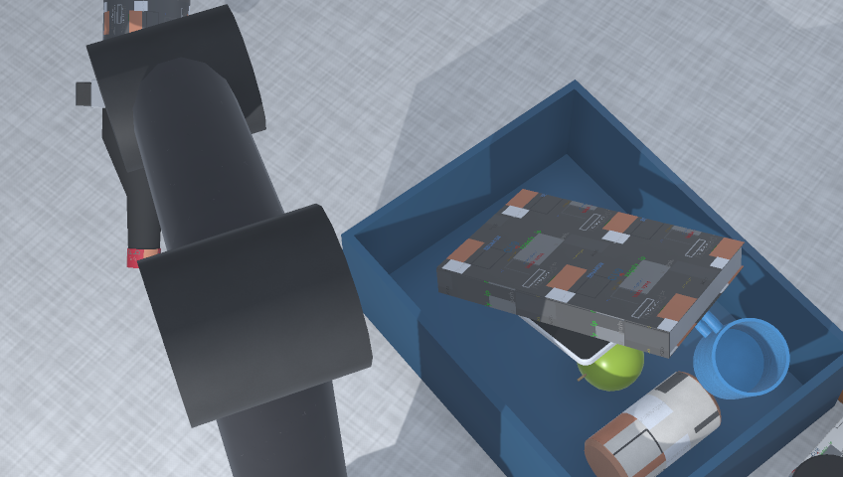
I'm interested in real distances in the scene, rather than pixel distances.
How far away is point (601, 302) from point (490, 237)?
0.156 m

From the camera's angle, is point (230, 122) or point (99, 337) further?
point (99, 337)

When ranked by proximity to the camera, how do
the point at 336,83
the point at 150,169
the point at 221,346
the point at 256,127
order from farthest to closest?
the point at 336,83 → the point at 256,127 → the point at 150,169 → the point at 221,346

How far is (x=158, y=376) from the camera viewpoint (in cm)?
154.1

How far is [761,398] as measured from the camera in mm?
1516

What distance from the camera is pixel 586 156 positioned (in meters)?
1.637

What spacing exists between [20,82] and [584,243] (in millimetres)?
696

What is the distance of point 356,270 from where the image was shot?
4.956 feet

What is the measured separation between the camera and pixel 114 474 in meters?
1.486

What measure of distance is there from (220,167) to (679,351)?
75.8cm

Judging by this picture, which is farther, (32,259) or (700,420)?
(32,259)

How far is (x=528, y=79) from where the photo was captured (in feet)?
5.674

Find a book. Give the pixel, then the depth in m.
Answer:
(592, 270), 1.404 m

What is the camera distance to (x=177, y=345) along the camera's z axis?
0.782 meters

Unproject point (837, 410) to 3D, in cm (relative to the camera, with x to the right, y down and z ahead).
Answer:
(40.9, 17.0, 151.2)

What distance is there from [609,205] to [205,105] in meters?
0.738

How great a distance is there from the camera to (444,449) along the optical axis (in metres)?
1.495

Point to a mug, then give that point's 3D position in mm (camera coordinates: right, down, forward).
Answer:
(740, 357), at (301, 112, 1451)

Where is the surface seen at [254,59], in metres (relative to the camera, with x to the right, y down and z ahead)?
(-0.190, -0.204, 1.750)
